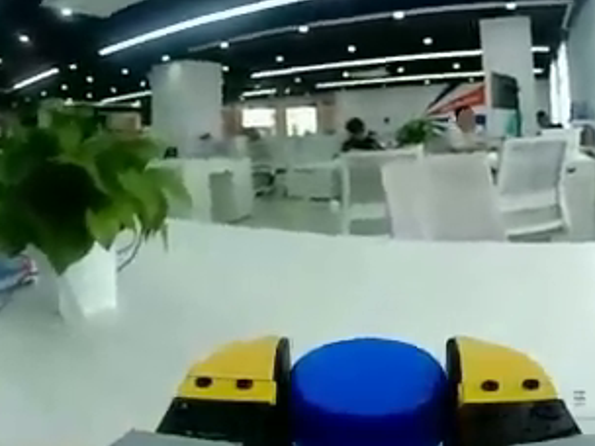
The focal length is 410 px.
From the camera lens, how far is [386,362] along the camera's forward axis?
0.098m

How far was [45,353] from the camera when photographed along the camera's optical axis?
474mm

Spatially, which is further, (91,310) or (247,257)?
(247,257)

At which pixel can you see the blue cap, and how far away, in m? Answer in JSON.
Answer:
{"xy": [366, 394], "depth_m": 0.088}

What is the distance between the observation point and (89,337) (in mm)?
534

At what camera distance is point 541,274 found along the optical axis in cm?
64.7

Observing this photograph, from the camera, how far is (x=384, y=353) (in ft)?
0.331

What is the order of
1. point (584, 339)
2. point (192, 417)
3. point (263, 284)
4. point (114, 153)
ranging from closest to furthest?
point (192, 417), point (584, 339), point (114, 153), point (263, 284)

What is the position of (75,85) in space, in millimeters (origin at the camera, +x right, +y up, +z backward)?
(-3114, 1678, -4865)

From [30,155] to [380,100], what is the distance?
4.796 meters

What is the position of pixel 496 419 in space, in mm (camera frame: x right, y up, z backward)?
(37, -42, -70)

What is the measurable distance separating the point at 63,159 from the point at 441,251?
0.751 meters

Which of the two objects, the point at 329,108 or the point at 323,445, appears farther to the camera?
the point at 329,108

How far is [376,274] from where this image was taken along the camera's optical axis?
77.3cm

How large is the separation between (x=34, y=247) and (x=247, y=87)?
479.6 centimetres

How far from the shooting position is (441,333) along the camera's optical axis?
512 mm

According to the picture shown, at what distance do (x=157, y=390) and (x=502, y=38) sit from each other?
5.294 meters

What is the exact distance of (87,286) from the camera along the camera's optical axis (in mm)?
595
